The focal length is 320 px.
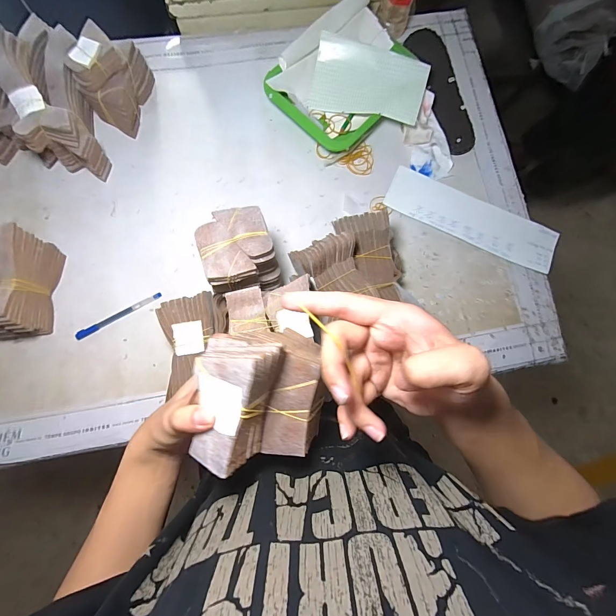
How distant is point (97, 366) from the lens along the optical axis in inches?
20.36

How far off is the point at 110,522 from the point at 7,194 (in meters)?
0.575

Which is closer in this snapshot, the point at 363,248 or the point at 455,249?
the point at 363,248

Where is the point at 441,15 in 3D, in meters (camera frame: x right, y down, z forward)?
(0.282, -0.616, 0.678)

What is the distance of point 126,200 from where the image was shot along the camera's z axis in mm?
565

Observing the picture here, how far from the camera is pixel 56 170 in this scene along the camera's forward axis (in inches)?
22.34

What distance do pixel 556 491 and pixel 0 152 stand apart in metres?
0.890

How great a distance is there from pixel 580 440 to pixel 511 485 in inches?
65.06

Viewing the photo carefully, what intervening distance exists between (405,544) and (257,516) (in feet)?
0.368

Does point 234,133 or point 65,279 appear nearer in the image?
point 65,279

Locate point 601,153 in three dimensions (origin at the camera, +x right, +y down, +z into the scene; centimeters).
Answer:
(127.7, -67.2, 139.8)

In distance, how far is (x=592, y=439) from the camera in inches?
57.74

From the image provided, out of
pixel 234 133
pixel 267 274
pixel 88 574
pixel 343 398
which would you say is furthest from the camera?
pixel 234 133

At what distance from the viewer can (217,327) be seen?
0.461 m

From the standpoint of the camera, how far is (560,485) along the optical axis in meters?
0.288

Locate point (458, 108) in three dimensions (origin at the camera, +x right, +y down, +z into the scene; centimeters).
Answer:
(29.6, -39.4, 63.4)

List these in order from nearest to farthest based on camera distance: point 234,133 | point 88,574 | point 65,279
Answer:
point 88,574 < point 65,279 < point 234,133

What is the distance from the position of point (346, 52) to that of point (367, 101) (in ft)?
0.310

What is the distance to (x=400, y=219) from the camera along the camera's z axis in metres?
0.601

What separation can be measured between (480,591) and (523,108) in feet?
7.302

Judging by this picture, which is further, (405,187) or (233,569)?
(405,187)

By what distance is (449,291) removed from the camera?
58.1 centimetres

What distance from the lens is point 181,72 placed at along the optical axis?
61.7 centimetres
